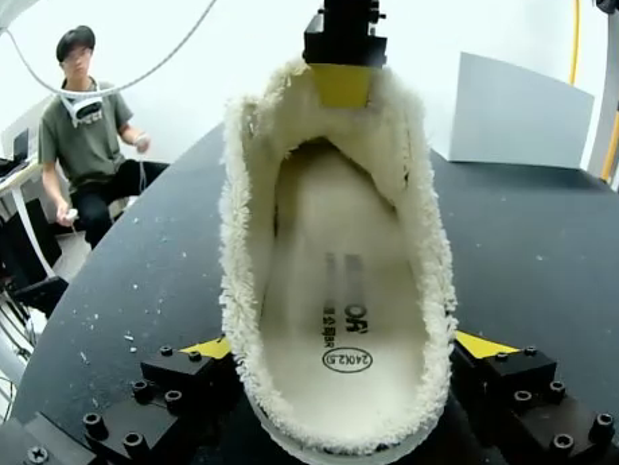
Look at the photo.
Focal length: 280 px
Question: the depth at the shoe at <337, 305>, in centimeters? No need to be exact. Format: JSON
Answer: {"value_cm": 11}

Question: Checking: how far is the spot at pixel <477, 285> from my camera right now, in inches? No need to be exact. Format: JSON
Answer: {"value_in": 6}

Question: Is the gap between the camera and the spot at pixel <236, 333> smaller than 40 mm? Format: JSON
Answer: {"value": false}

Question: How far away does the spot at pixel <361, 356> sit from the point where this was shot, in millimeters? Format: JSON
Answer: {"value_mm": 92}

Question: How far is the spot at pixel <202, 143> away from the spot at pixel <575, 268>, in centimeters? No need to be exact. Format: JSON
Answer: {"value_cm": 53}

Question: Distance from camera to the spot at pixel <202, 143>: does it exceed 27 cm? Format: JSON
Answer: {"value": true}

